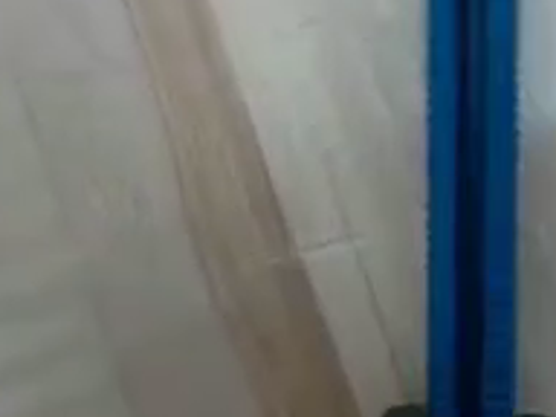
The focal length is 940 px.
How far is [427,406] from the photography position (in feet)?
0.329

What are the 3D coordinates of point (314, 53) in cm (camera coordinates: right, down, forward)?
(0.4, -1.7, 10.6)

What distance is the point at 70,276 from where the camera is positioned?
0.363 ft

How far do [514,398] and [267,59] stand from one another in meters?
0.046

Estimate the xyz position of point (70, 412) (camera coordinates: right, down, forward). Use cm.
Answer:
(-2.4, 2.4, 11.1)

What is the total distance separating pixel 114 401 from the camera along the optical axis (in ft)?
0.360

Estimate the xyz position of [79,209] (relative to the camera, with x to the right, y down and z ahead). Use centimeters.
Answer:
(-2.2, 0.0, 11.1)

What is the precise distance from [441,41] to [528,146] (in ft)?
0.052

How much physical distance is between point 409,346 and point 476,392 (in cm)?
1.1

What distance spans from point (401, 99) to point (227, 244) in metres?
0.025

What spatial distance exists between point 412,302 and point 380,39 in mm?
29

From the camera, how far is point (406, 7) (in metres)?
0.104

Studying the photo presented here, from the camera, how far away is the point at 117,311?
11.0 cm

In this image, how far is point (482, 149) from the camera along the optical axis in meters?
0.095

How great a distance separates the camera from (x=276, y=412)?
0.106m

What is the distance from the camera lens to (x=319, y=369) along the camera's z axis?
105 millimetres

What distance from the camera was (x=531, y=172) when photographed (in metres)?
0.101
